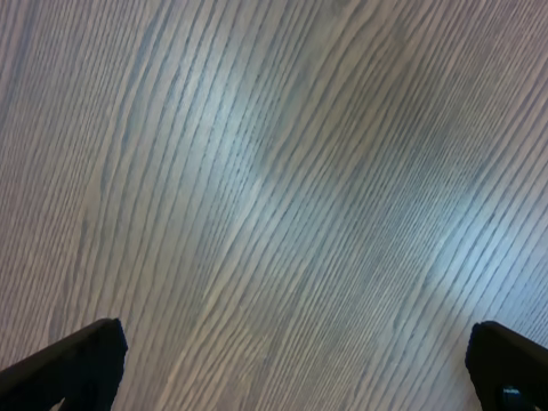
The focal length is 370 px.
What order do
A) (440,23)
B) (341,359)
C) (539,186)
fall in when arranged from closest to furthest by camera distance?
(440,23) < (539,186) < (341,359)

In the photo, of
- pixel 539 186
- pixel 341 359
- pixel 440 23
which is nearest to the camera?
pixel 440 23

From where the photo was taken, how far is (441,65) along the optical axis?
27.6 cm

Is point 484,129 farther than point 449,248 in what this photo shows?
No

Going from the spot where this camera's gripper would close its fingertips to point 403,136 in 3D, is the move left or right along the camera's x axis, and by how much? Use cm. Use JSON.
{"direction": "right", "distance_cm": 9.9}

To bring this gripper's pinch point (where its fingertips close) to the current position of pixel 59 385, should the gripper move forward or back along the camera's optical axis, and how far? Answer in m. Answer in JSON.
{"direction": "back", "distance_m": 0.022}

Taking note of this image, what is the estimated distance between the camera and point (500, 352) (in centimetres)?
7.8

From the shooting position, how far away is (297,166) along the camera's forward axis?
303 mm

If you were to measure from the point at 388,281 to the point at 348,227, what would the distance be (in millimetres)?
62

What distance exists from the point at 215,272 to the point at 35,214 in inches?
6.30

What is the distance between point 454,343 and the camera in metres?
0.334

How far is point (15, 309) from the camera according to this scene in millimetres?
351

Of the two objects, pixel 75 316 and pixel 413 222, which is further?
pixel 75 316

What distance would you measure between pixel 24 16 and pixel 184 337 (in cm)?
29.1

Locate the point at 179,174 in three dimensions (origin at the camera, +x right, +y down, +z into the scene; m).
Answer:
(-0.077, -0.026, 0.310)

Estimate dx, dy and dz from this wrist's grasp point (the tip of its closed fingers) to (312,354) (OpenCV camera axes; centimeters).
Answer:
(3.1, 10.5, 25.0)

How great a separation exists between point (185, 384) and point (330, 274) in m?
0.179

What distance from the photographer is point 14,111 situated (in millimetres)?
306

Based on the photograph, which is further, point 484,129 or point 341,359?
point 341,359

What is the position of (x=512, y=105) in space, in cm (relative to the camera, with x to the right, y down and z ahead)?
(18.9, -7.9, 28.0)

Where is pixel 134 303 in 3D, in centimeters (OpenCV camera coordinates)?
(-12.6, 8.8, 34.3)

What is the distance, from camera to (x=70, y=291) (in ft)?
1.127

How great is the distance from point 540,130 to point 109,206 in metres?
0.361

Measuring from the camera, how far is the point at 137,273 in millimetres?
335

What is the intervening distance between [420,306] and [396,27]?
0.771 ft

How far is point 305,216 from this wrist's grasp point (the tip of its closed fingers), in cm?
22.0

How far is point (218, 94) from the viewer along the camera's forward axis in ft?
0.959
